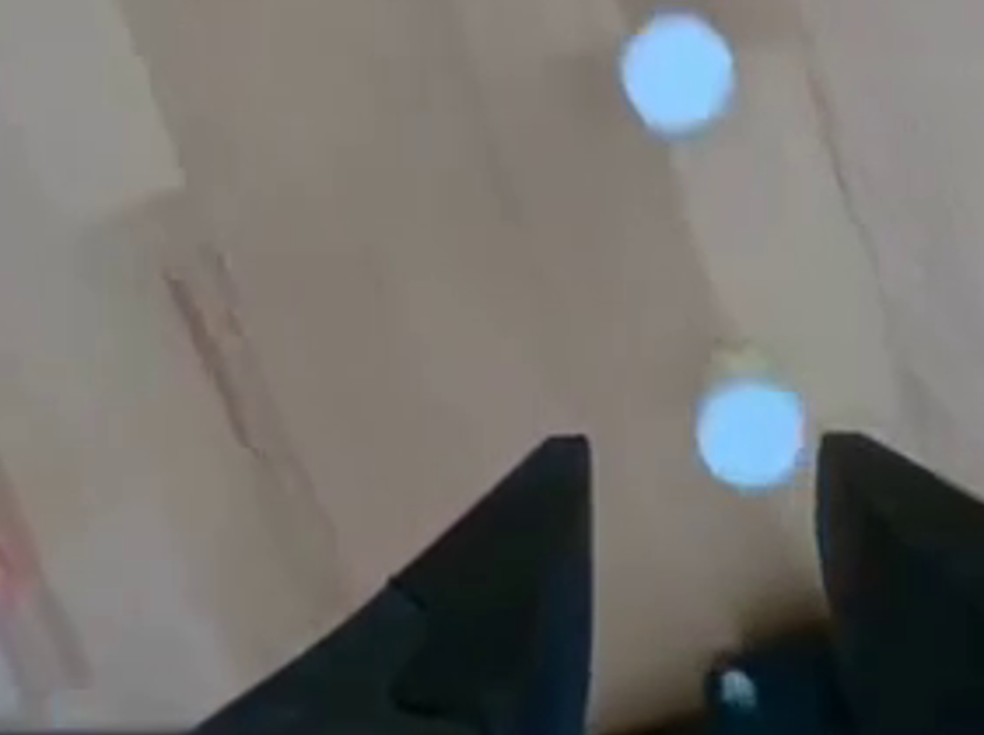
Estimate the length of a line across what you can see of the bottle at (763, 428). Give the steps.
True size ≈ 2.8 cm
Endpoints: (695, 428), (807, 428)
Size in pixels = 807 − 695 = 112 px
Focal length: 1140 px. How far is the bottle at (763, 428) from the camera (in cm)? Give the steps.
Distance = focal length × true size / size in pixels = 1140 × 2.8 / 112 = 28.5 cm
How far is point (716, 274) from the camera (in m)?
0.342
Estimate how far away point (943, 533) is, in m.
0.081
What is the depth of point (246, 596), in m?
0.369
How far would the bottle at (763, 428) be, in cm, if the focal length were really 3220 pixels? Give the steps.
Distance = focal length × true size / size in pixels = 3220 × 2.8 / 112 = 80.5 cm
